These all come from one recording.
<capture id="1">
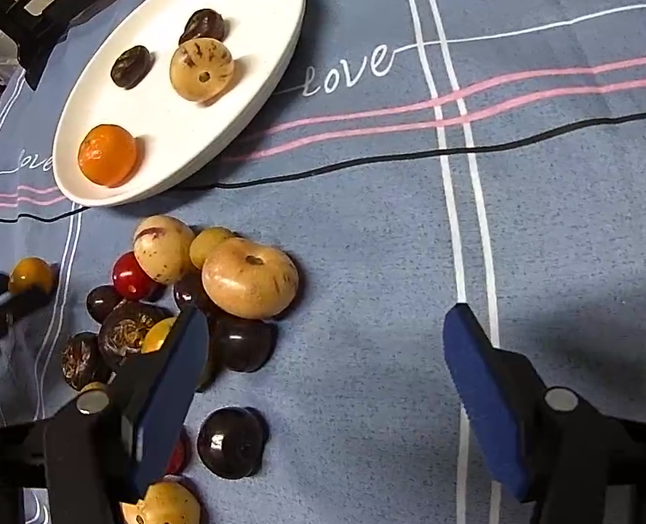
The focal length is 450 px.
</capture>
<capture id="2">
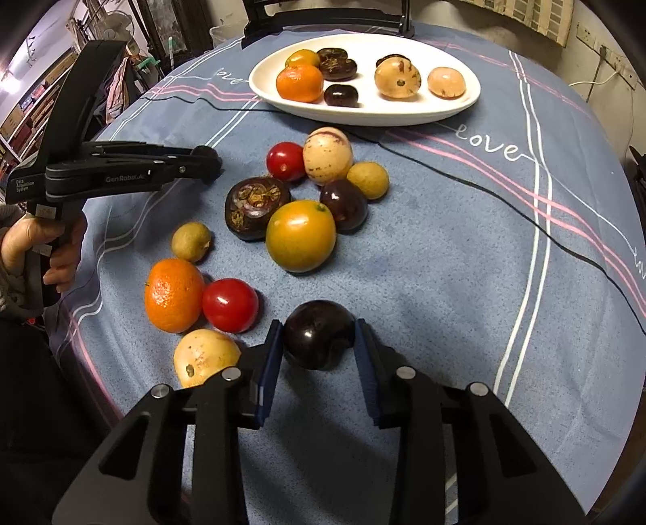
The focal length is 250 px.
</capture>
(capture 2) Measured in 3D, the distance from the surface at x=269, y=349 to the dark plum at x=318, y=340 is 0.024 m.
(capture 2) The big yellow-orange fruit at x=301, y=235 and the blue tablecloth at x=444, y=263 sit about 0.086 m from each other.
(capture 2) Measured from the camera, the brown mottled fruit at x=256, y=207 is 0.147 m away.
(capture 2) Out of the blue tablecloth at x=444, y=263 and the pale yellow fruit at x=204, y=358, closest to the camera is the pale yellow fruit.
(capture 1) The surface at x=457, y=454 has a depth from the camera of 0.163 m.
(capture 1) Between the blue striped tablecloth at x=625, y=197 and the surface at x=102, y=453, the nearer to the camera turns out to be the surface at x=102, y=453.
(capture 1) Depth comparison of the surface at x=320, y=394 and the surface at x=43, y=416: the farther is the surface at x=43, y=416.
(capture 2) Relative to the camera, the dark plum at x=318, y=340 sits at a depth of 0.107 m.
